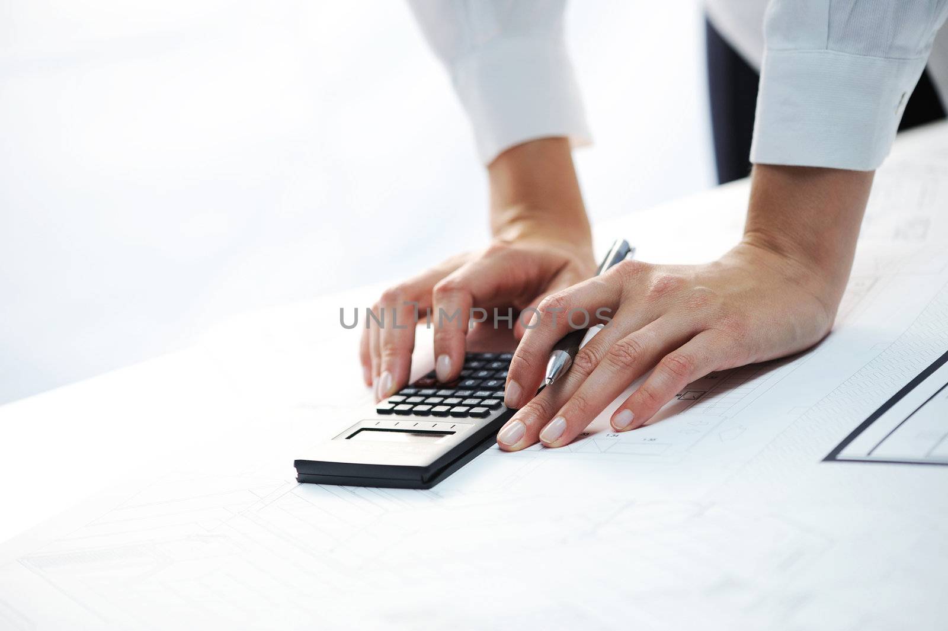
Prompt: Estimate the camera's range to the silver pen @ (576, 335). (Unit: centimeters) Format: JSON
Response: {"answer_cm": 64.6}

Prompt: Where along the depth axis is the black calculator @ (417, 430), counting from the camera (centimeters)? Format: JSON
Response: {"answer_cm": 60.8}

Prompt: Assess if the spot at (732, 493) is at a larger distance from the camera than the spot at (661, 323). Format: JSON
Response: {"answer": false}

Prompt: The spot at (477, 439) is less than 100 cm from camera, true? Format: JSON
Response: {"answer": true}

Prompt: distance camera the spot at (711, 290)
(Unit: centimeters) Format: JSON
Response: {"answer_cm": 63.9}

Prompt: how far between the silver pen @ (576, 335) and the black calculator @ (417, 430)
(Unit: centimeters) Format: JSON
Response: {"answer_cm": 9.8}

